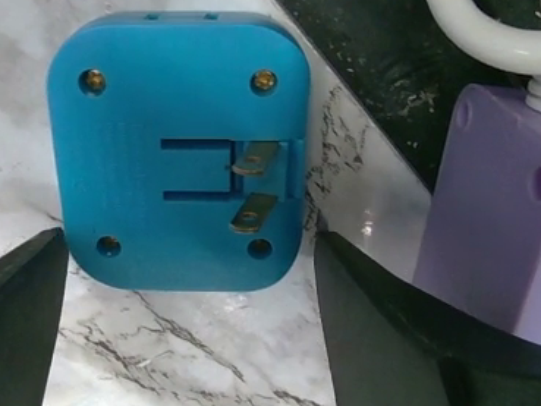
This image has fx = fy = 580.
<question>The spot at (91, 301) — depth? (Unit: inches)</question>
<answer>6.3 in</answer>
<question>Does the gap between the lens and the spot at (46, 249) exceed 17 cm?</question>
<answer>no</answer>
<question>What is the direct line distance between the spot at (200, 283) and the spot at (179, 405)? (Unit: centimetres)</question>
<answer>5.7 cm</answer>
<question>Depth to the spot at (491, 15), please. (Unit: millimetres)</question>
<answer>134 mm</answer>
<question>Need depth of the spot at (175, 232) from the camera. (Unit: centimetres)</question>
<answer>13.6 cm</answer>
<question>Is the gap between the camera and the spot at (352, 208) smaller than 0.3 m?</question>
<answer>yes</answer>
